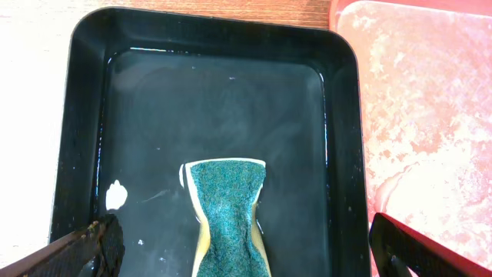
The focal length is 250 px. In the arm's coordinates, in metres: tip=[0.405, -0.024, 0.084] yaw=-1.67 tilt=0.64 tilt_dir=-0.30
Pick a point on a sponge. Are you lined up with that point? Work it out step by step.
Sponge: at (224, 180)
Going straight down, the gripper lands at: (228, 209)
Gap right in the picture ≈ -0.003 m
Gap up in the picture ≈ 0.018 m
Picture right, in the arm's axes = (cos(yaw), sin(yaw)) = (cos(-1.67), sin(-1.67)) = (-0.099, -0.995)
Picture up, in the arm's axes = (-sin(yaw), cos(yaw)) = (0.995, -0.099)
Move = gap right · picture right + gap up · picture up = -0.003 · (-0.099, -0.995) + 0.018 · (0.995, -0.099) = (0.018, 0.001) m
New position = tip + move = (0.405, -0.024) + (0.018, 0.001) = (0.423, -0.023) m
Length of the move = √(0.018² + 0.001²) = 0.018 m
Lined up (within 0.02 m)? 0.018 < 0.02, so yes
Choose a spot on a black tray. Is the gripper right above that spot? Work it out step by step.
Black tray: at (194, 88)
Going straight down, the gripper lands at: (228, 209)
Gap right in the picture ≈ -0.027 m
Gap up in the picture ≈ 0.089 m
Picture right, in the arm's axes = (cos(yaw), sin(yaw)) = (cos(-1.67), sin(-1.67)) = (-0.099, -0.995)
Picture up, in the arm's axes = (-sin(yaw), cos(yaw)) = (0.995, -0.099)
Move = gap right · picture right + gap up · picture up = -0.027 · (-0.099, -0.995) + 0.089 · (0.995, -0.099) = (0.091, 0.018) m
New position = tip + move = (0.405, -0.024) + (0.091, 0.018) = (0.496, -0.006) m
Length of the move = √(0.091² + 0.018²) = 0.093 m
Lined up (within 0.02 m)? 0.093 ≥ 0.02, so no
